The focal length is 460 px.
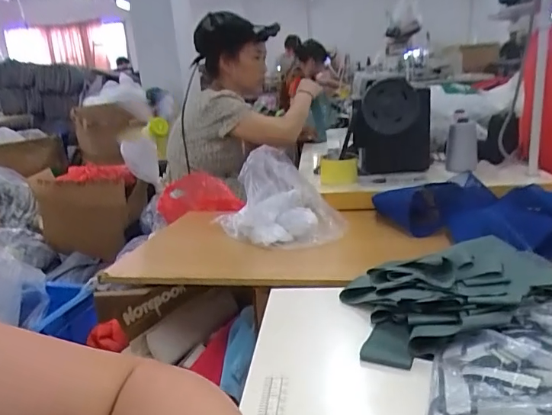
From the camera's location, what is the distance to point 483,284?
1.600 feet

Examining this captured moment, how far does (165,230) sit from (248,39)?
0.639 m

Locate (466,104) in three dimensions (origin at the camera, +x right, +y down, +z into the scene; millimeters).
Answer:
(867, -467, 2107)

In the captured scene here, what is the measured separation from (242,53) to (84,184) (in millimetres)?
593

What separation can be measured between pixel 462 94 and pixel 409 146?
1.221 m

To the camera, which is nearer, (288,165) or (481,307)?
(481,307)

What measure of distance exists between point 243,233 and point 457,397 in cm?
46.6

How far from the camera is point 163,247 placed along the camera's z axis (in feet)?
3.139

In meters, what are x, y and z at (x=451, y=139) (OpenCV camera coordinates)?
(0.400, -0.154, 1.052)

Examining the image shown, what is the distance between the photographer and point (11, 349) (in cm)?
26.5

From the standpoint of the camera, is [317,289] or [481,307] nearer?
[481,307]

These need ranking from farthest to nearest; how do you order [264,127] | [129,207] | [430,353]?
[264,127], [129,207], [430,353]

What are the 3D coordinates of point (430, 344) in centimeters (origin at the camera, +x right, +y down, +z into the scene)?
(14.1, 12.5, 42.3)

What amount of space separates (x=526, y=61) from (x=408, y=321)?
68.9 cm

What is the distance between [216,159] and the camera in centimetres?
143.3

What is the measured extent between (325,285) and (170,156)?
3.103 feet

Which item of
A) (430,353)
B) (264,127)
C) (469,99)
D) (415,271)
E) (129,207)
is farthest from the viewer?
(469,99)

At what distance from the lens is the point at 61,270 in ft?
3.590

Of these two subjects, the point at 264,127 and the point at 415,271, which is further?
the point at 264,127

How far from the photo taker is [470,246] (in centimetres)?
57.2

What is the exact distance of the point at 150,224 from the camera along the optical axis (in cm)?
105.6

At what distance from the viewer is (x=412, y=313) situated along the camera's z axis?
47.3 centimetres

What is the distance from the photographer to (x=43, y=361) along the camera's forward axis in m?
0.271
